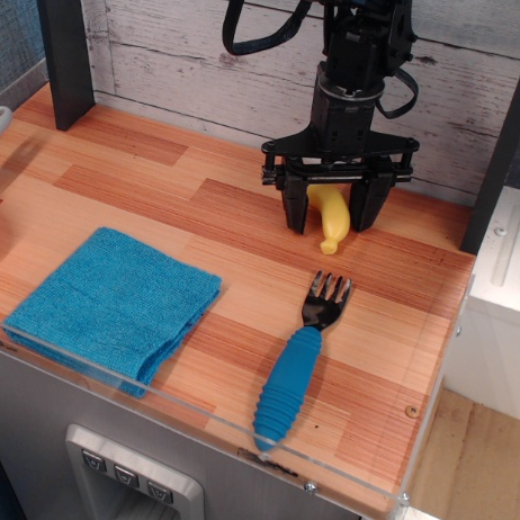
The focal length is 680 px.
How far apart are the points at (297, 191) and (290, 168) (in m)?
0.016
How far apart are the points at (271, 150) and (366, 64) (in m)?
0.080
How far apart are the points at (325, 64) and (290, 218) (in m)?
0.104
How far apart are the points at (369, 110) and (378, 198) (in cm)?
6.8
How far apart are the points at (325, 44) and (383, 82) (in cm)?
4.3
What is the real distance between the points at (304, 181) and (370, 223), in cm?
6.4
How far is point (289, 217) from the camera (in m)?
0.472
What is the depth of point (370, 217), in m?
0.475
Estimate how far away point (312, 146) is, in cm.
44.7
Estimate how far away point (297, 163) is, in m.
0.452
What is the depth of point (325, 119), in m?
0.431
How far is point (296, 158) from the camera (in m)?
0.456
